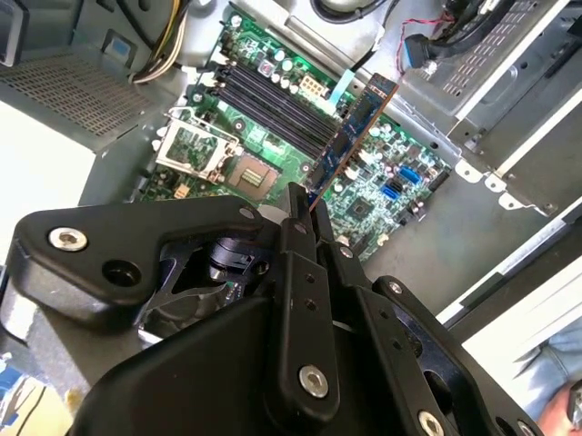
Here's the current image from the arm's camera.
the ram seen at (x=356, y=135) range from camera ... 146 mm
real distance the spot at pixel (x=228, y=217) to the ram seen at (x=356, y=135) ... 69 mm
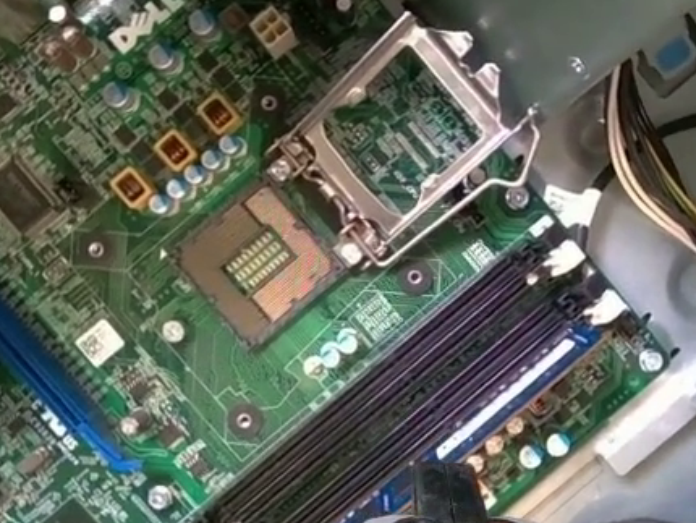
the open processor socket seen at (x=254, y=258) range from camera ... 215 mm
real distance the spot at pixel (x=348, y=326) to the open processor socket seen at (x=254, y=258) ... 38 mm
